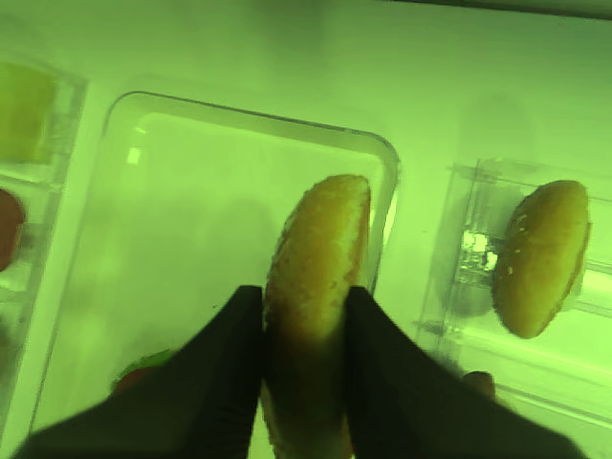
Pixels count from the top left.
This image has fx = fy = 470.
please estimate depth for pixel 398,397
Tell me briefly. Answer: About 2.7 inches from the camera.
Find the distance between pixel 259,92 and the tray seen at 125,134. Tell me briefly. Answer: Just about 5.0 inches.
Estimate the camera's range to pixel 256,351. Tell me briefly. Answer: Depth: 4.2 inches.
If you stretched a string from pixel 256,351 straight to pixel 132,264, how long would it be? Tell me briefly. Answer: 13.3 inches or so.
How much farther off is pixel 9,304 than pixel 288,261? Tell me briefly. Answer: Pixel 9,304 sits 13.0 inches further back.
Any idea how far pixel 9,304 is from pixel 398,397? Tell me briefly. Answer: Around 19.0 inches.
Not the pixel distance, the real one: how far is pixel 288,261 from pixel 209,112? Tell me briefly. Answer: approx 11.9 inches
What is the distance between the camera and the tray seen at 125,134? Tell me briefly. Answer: It's 16.5 inches away.
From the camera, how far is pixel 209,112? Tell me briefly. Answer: Roughly 15.4 inches from the viewpoint.
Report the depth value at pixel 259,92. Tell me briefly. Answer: Depth: 15.6 inches.
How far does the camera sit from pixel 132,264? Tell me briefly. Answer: Approximately 16.2 inches.
